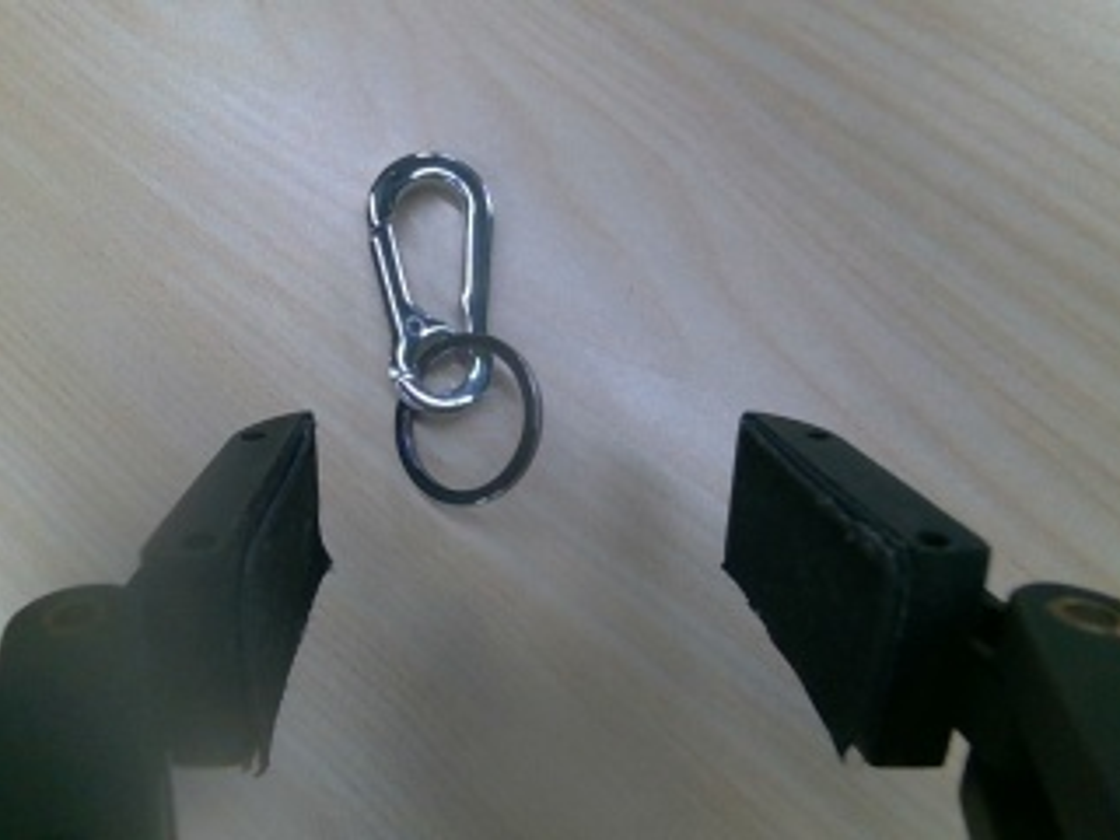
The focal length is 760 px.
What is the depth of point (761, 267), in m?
0.14
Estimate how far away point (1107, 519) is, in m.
0.14
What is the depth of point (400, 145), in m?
0.15
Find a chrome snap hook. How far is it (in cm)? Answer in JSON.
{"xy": [428, 166], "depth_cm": 14.5}
